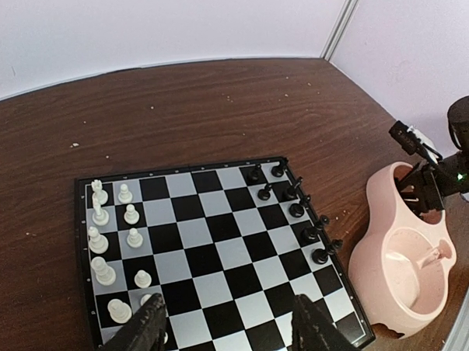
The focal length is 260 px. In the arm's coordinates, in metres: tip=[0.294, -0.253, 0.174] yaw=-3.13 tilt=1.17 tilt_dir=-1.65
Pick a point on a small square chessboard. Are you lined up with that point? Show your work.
Small square chessboard: at (224, 253)
Where the gripper would land if lowered vertically: (193, 339)
Gap right in the picture ≈ 0.026 m
Gap up in the picture ≈ 0.091 m
Picture right, in the arm's axes = (cos(yaw), sin(yaw)) = (cos(-3.13), sin(-3.13)) = (-1.000, -0.012)
Picture up, in the arm's axes = (-sin(yaw), cos(yaw)) = (0.012, -1.000)
Move = gap right * picture right + gap up * picture up = 0.026 * (-1.000, -0.012) + 0.091 * (0.012, -1.000) = (-0.025, -0.091) m
New position = tip + move = (0.294, -0.253) + (-0.025, -0.091) = (0.269, -0.344) m
Distance to move = sqrt((-0.025)^2 + (-0.091)^2) = 0.094 m
Lined up (within 0.02 m)? 0.094 >= 0.02, so no
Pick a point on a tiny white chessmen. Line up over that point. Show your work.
Tiny white chessmen: at (120, 311)
Where the gripper would land if lowered vertically: (193, 339)
Gap right in the picture ≈ -0.065 m
Gap up in the picture ≈ 0.016 m
Picture right, in the arm's axes = (cos(yaw), sin(yaw)) = (cos(-3.13), sin(-3.13)) = (-1.000, -0.012)
Picture up, in the arm's axes = (-sin(yaw), cos(yaw)) = (0.012, -1.000)
Move = gap right * picture right + gap up * picture up = -0.065 * (-1.000, -0.012) + 0.016 * (0.012, -1.000) = (0.065, -0.015) m
New position = tip + move = (0.294, -0.253) + (0.065, -0.015) = (0.359, -0.268) m
Distance to move = sqrt(0.065^2 + (-0.015)^2) = 0.067 m
Lined up to begin with (within 0.02 m)? 0.067 >= 0.02, so no
